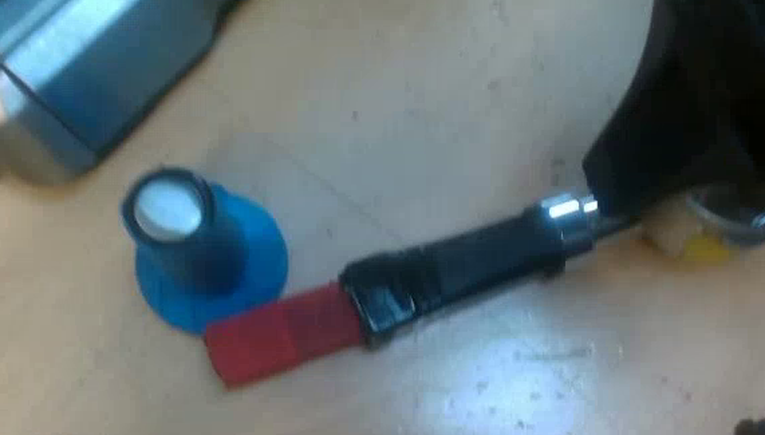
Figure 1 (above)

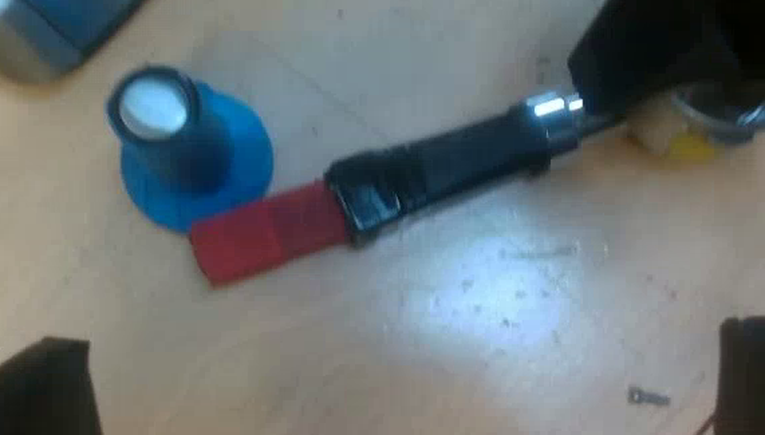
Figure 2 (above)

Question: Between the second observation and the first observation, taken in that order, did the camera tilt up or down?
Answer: up

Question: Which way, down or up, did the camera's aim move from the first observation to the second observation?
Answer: down

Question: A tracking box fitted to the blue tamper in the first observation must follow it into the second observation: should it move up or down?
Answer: up

